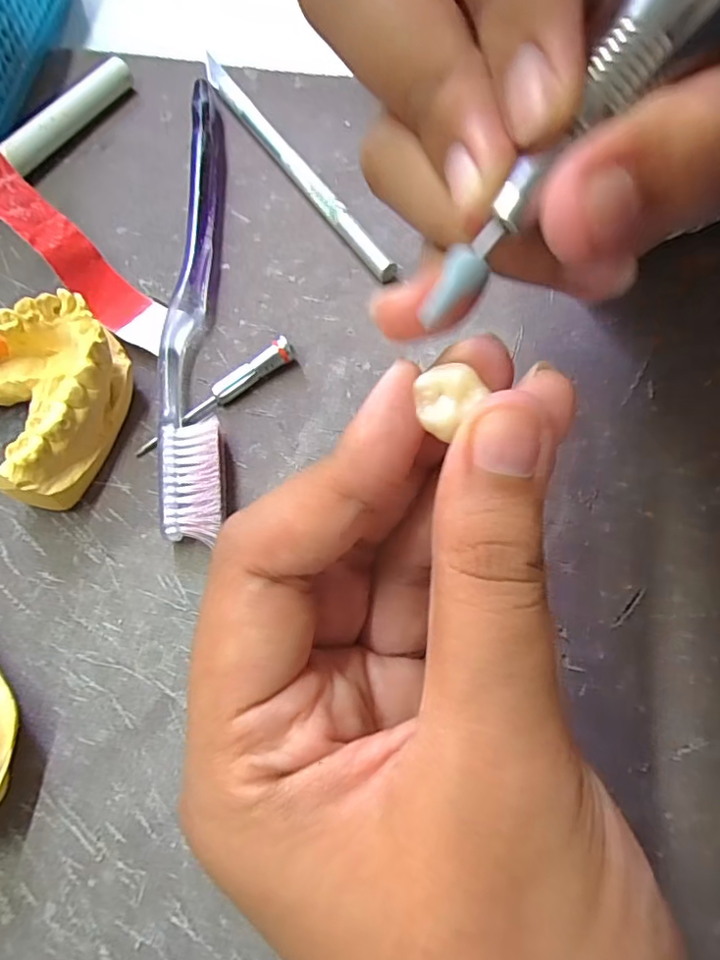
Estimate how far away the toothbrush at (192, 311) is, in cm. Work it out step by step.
Edge pixels: (195, 83), (195, 542)
Actual size across the line of sight ≈ 15.8 cm
Apparent size = 542 - 83 = 459 px
Focal length ≈ 590 px
Distance = focal length × actual size / apparent size = 590 × 15.8 / 459 = 20.3 cm
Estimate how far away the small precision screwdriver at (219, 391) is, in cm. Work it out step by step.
Edge pixels: (137, 450), (293, 348)
Actual size across the line of sight ≈ 6.0 cm
Apparent size = √((293 - 137)² + (450 - 348)²) = 186 px
Distance = focal length × actual size / apparent size = 590 × 6.0 / 186 = 19.0 cm
